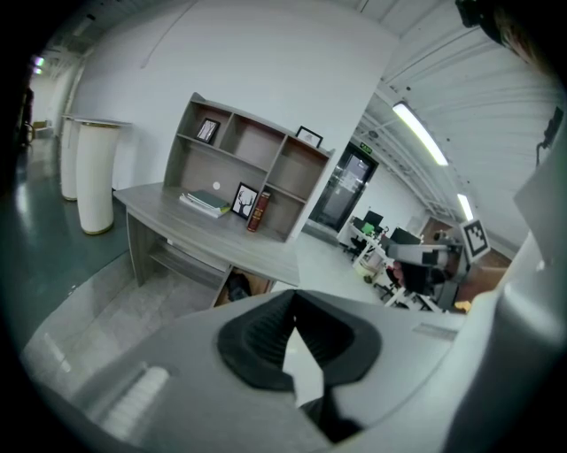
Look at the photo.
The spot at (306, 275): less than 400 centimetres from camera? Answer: yes
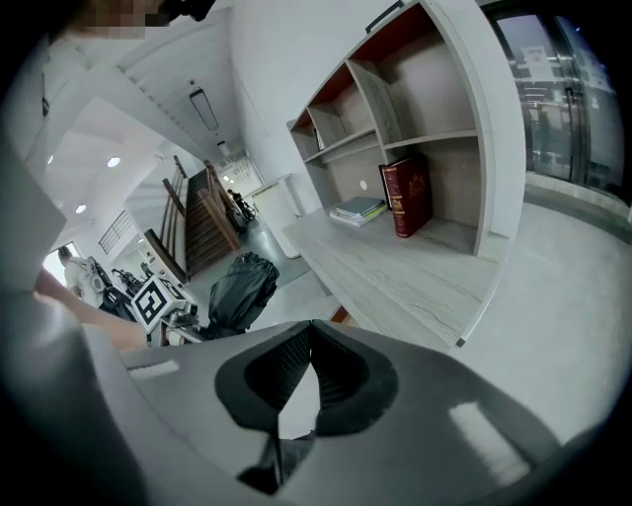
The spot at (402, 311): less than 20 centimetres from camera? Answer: no
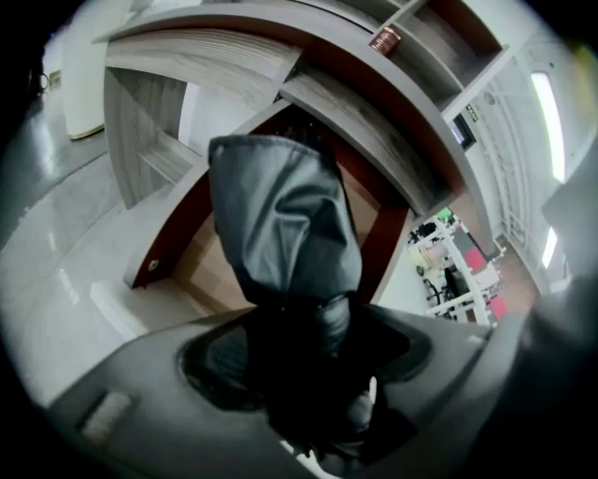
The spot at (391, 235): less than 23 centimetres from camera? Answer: yes
